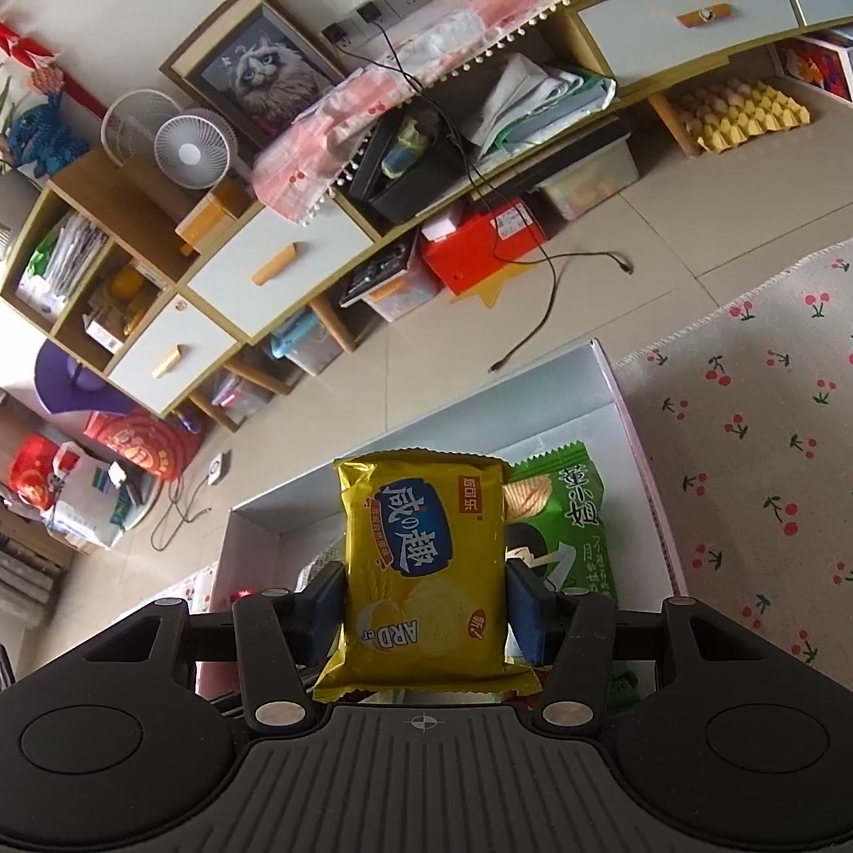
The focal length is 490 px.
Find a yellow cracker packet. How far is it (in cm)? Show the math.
Pixel: (425, 620)
Edges: (417, 449), (426, 690)
Apparent size = √((426 − 417)² + (690 − 449)²) = 241 px
Physical size ≈ 6.1 cm
Depth = focal length × physical size ÷ apparent size = 490 × 6.1 ÷ 241 = 12.4 cm
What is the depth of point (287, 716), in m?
0.056
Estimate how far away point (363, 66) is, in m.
0.767
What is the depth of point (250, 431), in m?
1.242
